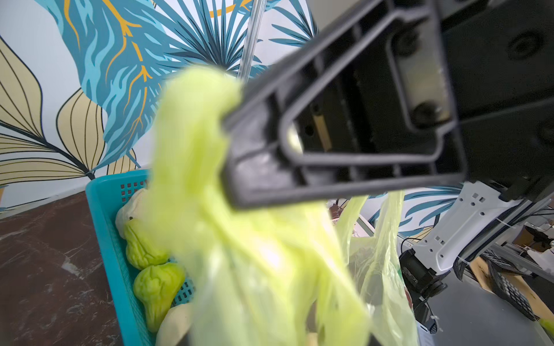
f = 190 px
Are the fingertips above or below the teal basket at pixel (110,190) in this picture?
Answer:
below
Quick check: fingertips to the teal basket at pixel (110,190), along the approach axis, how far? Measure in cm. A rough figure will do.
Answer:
~25 centimetres
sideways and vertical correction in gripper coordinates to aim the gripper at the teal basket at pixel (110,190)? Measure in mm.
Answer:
left by 310 millimetres; down by 104 millimetres
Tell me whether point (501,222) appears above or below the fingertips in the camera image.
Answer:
above
